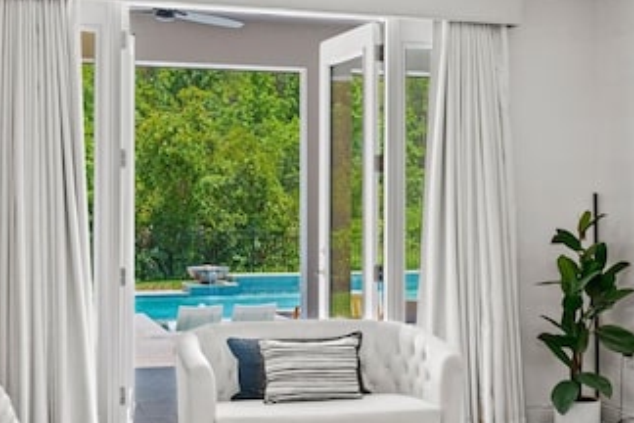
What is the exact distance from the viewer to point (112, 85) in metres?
5.33

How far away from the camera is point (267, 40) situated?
8.71 m

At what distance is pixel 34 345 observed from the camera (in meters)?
5.02

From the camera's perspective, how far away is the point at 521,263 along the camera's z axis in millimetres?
5970

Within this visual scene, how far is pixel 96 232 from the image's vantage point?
5323mm

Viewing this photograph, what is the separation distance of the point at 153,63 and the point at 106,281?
353cm

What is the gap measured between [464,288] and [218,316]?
3.11 m

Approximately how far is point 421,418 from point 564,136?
2.49m

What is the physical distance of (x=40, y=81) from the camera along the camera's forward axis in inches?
199

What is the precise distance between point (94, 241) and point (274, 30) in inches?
156

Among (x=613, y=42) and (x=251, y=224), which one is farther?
(x=251, y=224)

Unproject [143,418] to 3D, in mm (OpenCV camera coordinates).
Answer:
(-1115, 1330, 6212)

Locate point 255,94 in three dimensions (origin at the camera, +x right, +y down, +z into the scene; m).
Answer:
(-0.75, -1.41, 11.74)

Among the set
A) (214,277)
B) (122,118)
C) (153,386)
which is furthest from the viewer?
(214,277)

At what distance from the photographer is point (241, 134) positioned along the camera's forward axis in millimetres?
11727

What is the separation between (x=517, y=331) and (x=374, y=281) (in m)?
0.91

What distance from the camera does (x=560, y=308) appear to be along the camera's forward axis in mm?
6051

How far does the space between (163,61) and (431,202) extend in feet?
12.0

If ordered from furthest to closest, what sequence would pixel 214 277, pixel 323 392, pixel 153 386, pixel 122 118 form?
pixel 214 277
pixel 153 386
pixel 122 118
pixel 323 392

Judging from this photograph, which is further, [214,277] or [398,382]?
[214,277]

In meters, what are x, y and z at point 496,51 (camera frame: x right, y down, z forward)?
(1.09, -0.97, 5.87)

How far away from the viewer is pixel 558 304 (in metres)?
6.03

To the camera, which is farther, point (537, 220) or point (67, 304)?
point (537, 220)
